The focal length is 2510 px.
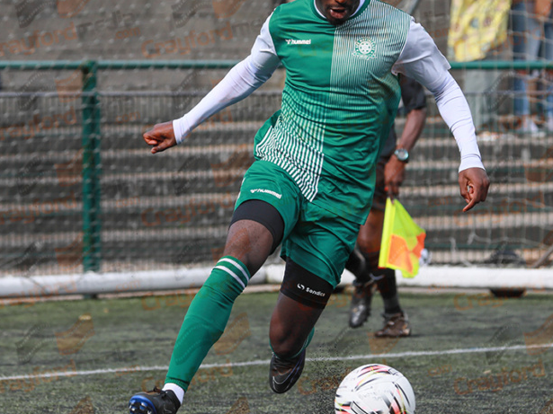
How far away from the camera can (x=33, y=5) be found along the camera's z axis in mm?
26191

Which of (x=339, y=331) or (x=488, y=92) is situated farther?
(x=488, y=92)

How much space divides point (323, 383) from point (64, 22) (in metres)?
18.0

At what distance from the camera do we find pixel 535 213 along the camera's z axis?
20.8m

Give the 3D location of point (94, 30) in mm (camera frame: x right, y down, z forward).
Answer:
(-1961, -1912, 27036)

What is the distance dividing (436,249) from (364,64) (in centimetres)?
1165

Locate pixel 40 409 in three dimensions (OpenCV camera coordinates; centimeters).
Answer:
(-99, 85, 1049)

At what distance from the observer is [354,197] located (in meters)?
9.24

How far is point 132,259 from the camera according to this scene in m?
20.3

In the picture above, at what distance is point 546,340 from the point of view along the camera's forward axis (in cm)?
1456

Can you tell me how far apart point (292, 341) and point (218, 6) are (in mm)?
18150

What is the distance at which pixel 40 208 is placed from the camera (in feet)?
65.4

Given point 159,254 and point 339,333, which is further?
point 159,254

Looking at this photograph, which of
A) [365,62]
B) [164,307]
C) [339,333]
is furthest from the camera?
[164,307]

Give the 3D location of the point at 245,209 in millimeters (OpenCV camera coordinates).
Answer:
(-106, 9, 8703)

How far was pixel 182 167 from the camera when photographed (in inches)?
818

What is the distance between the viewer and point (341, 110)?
923cm

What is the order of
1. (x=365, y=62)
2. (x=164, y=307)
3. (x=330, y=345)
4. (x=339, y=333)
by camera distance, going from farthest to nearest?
(x=164, y=307) → (x=339, y=333) → (x=330, y=345) → (x=365, y=62)

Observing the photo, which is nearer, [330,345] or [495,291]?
[330,345]

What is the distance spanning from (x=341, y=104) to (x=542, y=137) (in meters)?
11.7

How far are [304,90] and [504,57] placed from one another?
1239cm

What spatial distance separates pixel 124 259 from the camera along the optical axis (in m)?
20.3

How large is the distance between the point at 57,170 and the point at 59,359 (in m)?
6.58
